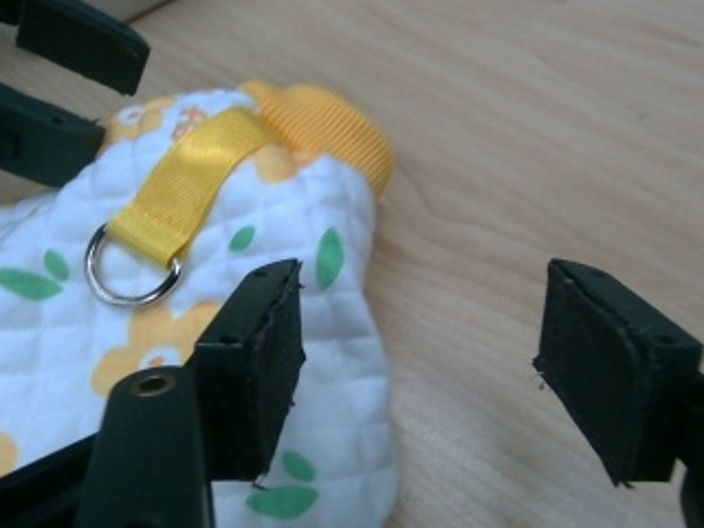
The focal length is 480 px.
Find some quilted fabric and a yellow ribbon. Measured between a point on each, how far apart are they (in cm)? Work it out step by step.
Quilted fabric: at (27, 348), depth ≈ 10.7 cm
Yellow ribbon: at (155, 225), depth ≈ 11.4 cm
Offset in the image plane ≈ 3.8 cm
Depth offset = 11.4 − 10.7 = 0.7 cm
Straight-line distance = √(offset in the image plane² + depth offset²) = √(3.8² + 0.7²) = 3.9 cm
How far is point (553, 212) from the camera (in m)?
0.175
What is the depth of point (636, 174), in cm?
18.1
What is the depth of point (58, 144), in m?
0.125
